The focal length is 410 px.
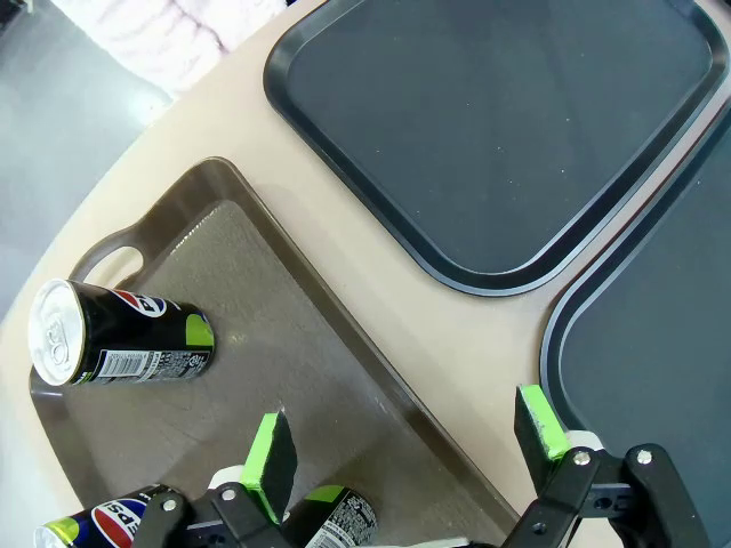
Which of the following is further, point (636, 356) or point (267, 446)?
point (636, 356)

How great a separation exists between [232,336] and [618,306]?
24.8 centimetres

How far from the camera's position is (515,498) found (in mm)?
223

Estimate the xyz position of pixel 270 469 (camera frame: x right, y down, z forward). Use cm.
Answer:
(-2.8, 4.8, 10.4)

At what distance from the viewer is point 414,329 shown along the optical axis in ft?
0.805

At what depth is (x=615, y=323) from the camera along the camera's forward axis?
8.75 inches

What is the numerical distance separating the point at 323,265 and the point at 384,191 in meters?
0.061

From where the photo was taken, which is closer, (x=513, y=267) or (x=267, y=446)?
(x=267, y=446)

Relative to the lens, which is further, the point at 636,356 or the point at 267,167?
the point at 267,167

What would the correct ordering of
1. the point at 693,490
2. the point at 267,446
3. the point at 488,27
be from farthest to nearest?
the point at 488,27, the point at 693,490, the point at 267,446

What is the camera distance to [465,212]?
0.806ft

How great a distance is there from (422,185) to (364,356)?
0.368 feet

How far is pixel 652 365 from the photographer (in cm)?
21.5

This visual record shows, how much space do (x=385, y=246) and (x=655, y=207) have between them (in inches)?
7.19

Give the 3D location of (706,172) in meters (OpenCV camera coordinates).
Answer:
(0.238, -0.088, 0.217)

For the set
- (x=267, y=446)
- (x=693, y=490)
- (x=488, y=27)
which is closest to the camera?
(x=267, y=446)

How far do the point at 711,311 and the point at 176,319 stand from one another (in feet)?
1.118

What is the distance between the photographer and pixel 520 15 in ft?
0.829

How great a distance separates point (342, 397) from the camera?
24.6 cm

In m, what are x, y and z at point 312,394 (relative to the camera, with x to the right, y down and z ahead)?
(-0.038, 0.062, 0.249)

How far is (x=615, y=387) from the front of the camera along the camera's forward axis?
21.8 centimetres

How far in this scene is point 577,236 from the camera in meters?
0.232

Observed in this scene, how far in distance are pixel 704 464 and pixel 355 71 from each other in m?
0.372
